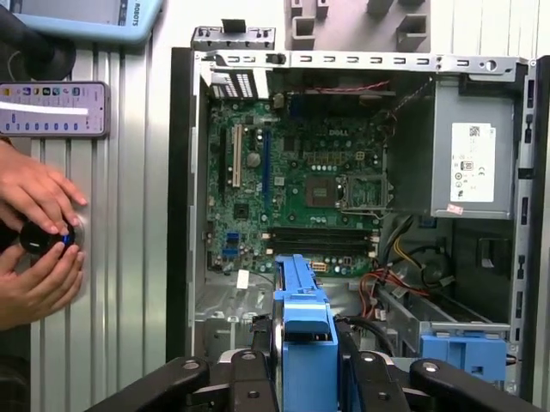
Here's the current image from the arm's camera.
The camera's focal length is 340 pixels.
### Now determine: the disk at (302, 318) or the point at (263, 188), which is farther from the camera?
the point at (263, 188)

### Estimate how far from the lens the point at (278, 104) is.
45.2 centimetres

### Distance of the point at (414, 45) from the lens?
45.6 centimetres

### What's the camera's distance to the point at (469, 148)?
33.1 centimetres

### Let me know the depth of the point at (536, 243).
32.1 centimetres

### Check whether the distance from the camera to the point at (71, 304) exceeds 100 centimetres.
no

